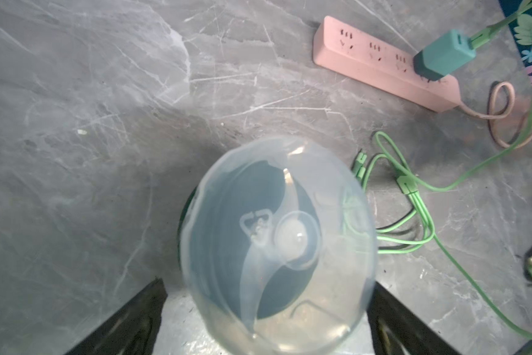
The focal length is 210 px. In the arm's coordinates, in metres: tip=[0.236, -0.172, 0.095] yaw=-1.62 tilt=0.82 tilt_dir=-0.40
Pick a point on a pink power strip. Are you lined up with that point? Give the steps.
Pink power strip: at (384, 63)
Going straight down, the gripper lands at: (232, 268)
Error right in the image ≈ 0.172 m
Error up in the image ≈ 0.218 m
Image right, in the arm's axes = (cos(yaw), sin(yaw)) = (cos(-1.62), sin(-1.62)) = (-0.049, -0.999)
Image up, in the arm's axes = (-sin(yaw), cos(yaw)) = (0.999, -0.049)
Move = error right × image right + error up × image up = 0.172 × (-0.049, -0.999) + 0.218 × (0.999, -0.049) = (0.209, -0.183) m
Goal = tip + move = (0.236, -0.172) + (0.209, -0.183) = (0.445, -0.355) m
Distance to move = √(0.209² + (-0.183)²) = 0.278 m
Lined up (within 0.02 m)? 0.278 ≥ 0.02, so no
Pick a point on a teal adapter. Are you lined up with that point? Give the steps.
Teal adapter: at (442, 57)
Going straight down, the gripper lands at: (232, 268)
Error right in the image ≈ 0.228 m
Error up in the image ≈ 0.216 m
Image right, in the arm's axes = (cos(yaw), sin(yaw)) = (cos(-1.62), sin(-1.62)) = (-0.049, -0.999)
Image up, in the arm's axes = (-sin(yaw), cos(yaw)) = (0.999, -0.049)
Move = error right × image right + error up × image up = 0.228 × (-0.049, -0.999) + 0.216 × (0.999, -0.049) = (0.205, -0.238) m
Goal = tip + move = (0.236, -0.172) + (0.205, -0.238) = (0.441, -0.410) m
Distance to move = √(0.205² + (-0.238)²) = 0.314 m
Lined up (within 0.02 m)? 0.314 ≥ 0.02, so no
